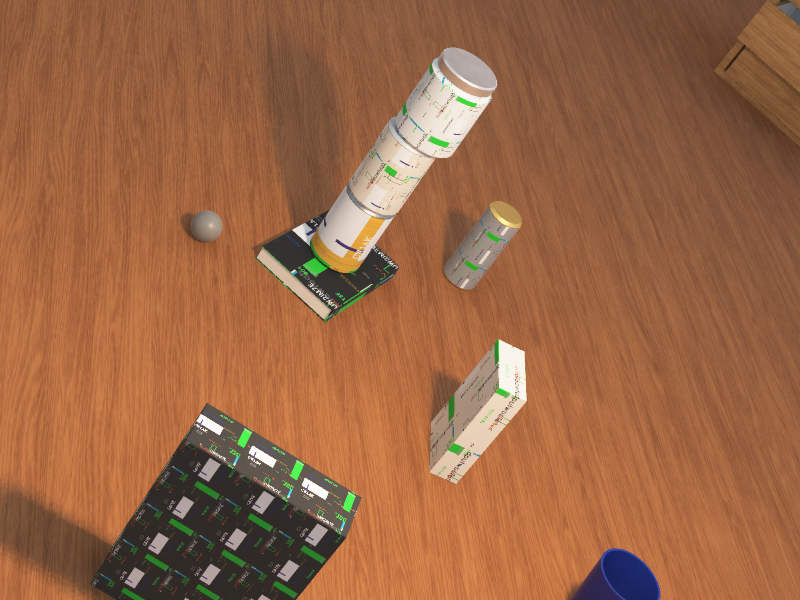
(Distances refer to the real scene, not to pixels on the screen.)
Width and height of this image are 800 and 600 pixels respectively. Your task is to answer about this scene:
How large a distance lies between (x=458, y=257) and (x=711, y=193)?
0.887m

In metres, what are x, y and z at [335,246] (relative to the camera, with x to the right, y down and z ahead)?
(-0.083, -0.069, 1.864)

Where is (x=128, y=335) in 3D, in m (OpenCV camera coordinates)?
(-0.308, 0.040, 1.636)

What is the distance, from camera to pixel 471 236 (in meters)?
2.019

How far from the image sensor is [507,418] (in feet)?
5.510

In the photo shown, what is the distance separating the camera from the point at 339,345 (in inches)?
71.79

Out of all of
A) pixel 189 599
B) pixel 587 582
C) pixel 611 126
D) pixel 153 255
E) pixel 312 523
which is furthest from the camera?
pixel 611 126

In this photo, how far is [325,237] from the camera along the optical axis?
1.870 metres

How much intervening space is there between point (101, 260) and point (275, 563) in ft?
1.805

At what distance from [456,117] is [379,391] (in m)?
0.353

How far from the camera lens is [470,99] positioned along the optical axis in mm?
1714

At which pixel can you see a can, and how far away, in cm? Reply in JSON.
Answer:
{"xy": [482, 245], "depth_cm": 200.9}

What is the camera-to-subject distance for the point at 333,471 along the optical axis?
1.653 metres

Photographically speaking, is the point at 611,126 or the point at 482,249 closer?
the point at 482,249

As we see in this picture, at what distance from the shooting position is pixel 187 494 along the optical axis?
127.8 centimetres

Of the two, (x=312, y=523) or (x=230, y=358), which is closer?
(x=312, y=523)

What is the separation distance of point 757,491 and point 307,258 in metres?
0.748

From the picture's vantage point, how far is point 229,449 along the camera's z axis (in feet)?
4.147
